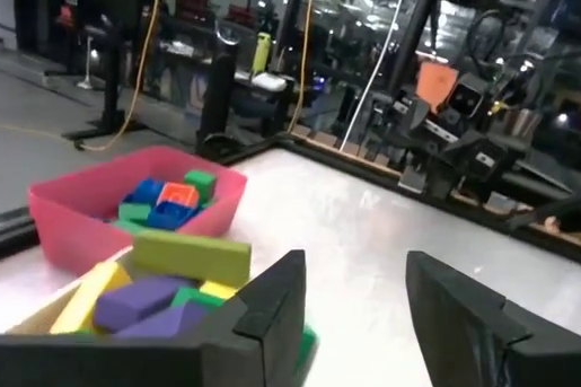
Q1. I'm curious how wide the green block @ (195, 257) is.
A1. 27 millimetres

